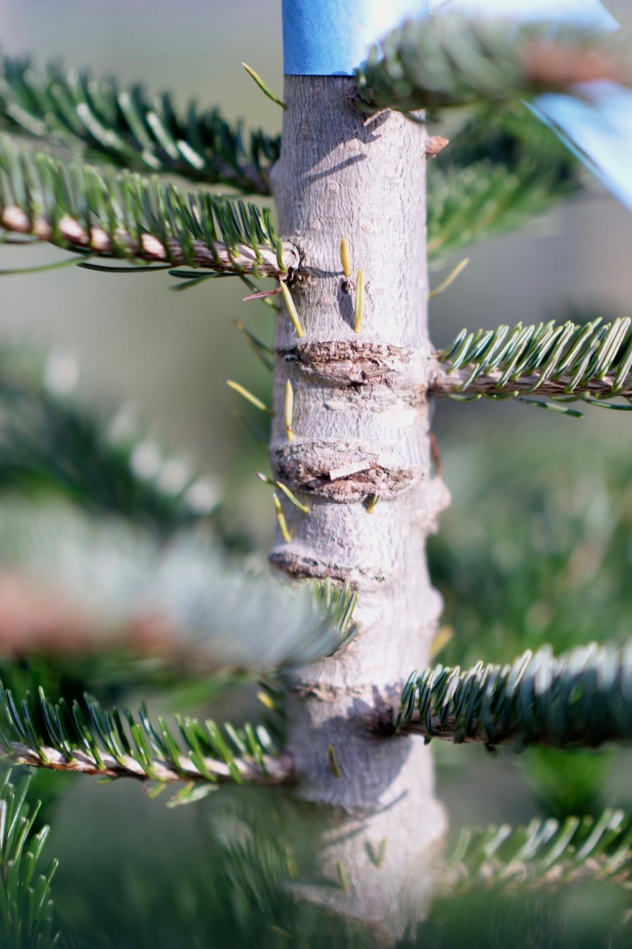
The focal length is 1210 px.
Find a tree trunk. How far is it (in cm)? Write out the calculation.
Pixel: (362, 469)
Opposite edges: (344, 82), (373, 919)
Size in pixels = sqrt((373 - 344)**2 + (919 - 82)**2) = 838 px
Actual size ~ 27.2 cm
Distance = focal length * actual size / size in pixels = 1210 * 27.2 / 838 = 39.3 cm
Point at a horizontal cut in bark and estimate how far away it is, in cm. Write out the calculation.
Pixel: (339, 471)
Opposite edges: (272, 459), (409, 484)
Size in pixels = sqrt((409 - 272)**2 + (484 - 459)**2) = 139 px
Actual size ~ 4.5 cm
Distance = focal length * actual size / size in pixels = 1210 * 4.5 / 139 = 39.2 cm
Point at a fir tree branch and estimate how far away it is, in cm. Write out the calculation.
Pixel: (485, 62)
Opposite edges: (356, 72), (625, 51)
Size in pixels = sqrt((625 - 356)**2 + (72 - 51)**2) = 270 px
Actual size ~ 6.6 cm
Distance = focal length * actual size / size in pixels = 1210 * 6.6 / 270 = 29.6 cm
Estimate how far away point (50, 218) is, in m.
0.34
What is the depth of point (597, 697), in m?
0.32
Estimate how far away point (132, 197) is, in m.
0.35
